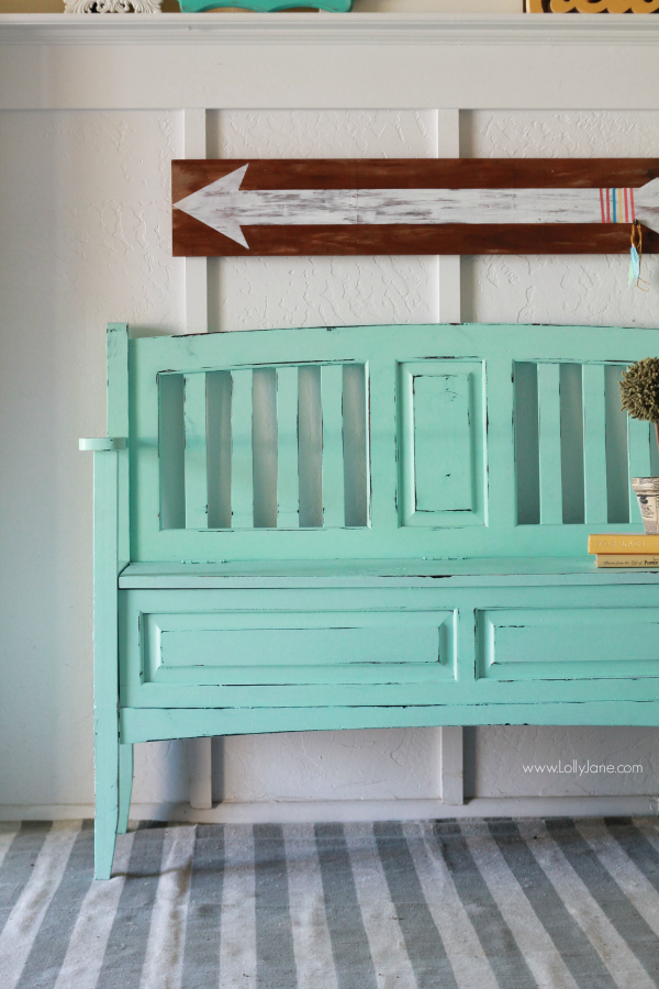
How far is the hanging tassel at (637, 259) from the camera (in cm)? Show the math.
Opposite edges: (634, 221), (642, 290)
Physical size ≈ 17.3 cm
Size in the image = √((642 - 634)² + (290 - 221)²) = 69 px
Focal length ≈ 770 px
Depth = focal length × physical size / size in the image = 770 × 17.3 / 69 = 193.1 cm
